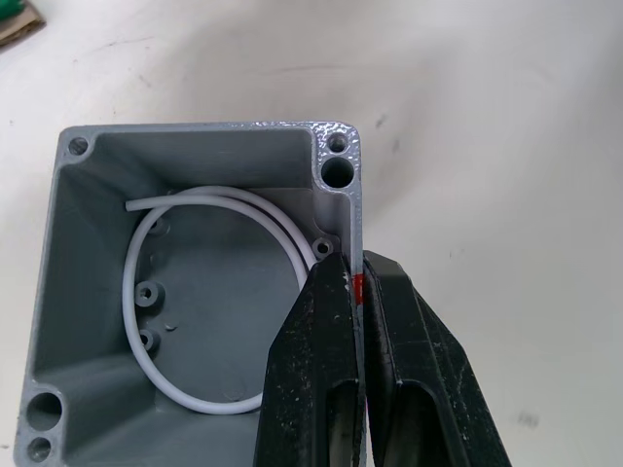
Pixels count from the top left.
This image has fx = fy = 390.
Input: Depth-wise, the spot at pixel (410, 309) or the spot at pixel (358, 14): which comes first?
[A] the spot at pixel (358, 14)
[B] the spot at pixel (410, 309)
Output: [B] the spot at pixel (410, 309)
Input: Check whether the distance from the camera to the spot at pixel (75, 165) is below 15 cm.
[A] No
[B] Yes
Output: [B] Yes
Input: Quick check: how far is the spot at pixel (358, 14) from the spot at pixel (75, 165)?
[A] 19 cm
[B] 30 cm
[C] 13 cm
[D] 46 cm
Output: [C] 13 cm
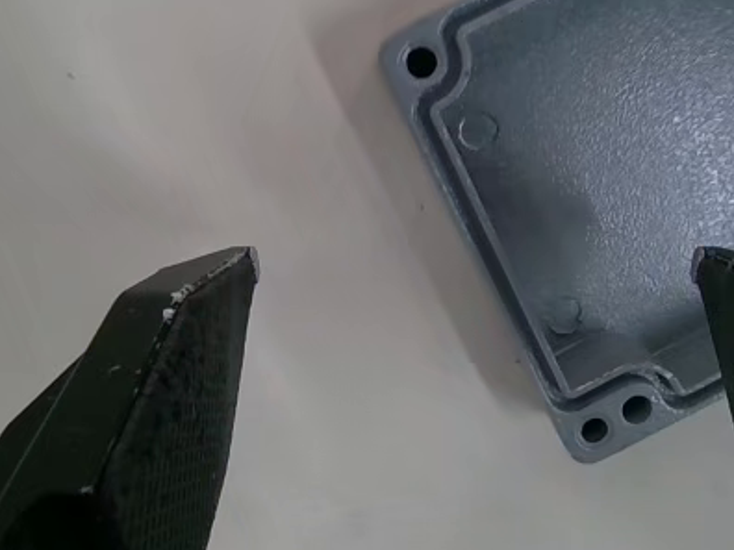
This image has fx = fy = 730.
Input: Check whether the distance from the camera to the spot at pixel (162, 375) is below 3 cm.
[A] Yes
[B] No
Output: [B] No
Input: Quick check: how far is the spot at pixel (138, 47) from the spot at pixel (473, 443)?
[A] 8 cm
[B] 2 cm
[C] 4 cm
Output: [A] 8 cm
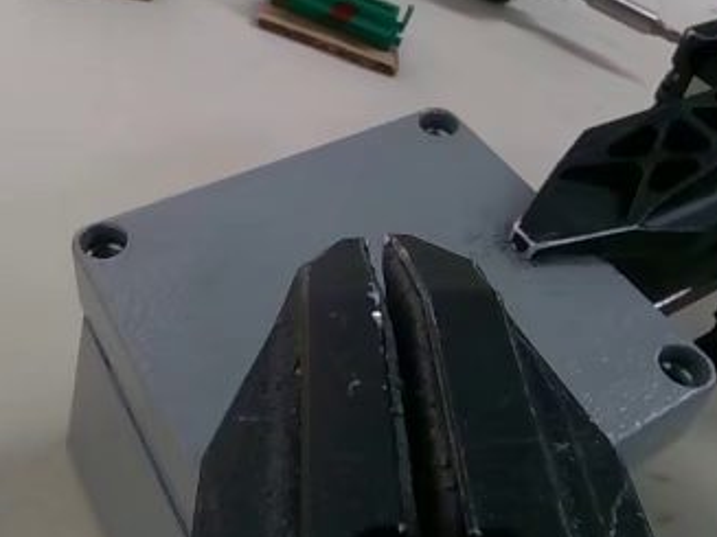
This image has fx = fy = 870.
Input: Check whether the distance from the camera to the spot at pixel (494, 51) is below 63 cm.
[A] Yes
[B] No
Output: [A] Yes
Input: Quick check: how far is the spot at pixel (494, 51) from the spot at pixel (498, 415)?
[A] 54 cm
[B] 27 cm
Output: [B] 27 cm
